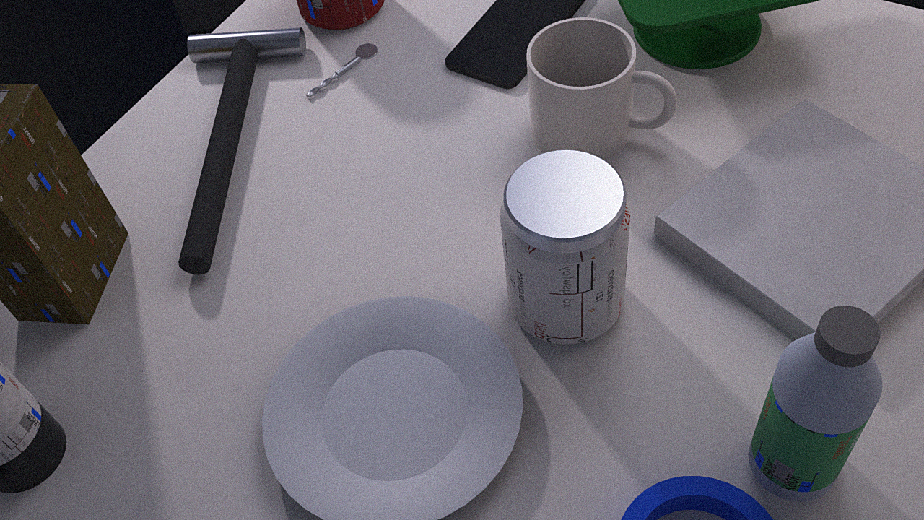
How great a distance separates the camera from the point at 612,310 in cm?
65.3

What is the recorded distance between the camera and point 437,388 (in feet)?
2.146

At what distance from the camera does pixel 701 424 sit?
62.2cm

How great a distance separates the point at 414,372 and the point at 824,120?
39.3 centimetres

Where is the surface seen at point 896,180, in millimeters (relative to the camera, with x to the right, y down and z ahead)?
(333, -61, 705)

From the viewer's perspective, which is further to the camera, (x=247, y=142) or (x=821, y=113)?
(x=247, y=142)

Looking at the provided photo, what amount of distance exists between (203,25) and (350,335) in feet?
4.664

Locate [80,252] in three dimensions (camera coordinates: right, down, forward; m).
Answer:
(-0.293, -0.006, 0.707)

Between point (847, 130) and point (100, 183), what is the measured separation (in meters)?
0.638

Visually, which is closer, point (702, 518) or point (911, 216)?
point (702, 518)

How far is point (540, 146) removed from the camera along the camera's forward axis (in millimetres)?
785

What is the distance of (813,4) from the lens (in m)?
0.871

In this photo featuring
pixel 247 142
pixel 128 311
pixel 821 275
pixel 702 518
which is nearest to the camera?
pixel 702 518

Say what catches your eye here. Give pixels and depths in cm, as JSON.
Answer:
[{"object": "plate", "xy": [392, 412], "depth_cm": 64.7}]

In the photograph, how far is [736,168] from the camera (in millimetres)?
728

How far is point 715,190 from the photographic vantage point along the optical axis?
0.717 metres

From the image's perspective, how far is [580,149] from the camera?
761mm

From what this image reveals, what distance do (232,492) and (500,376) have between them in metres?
0.199
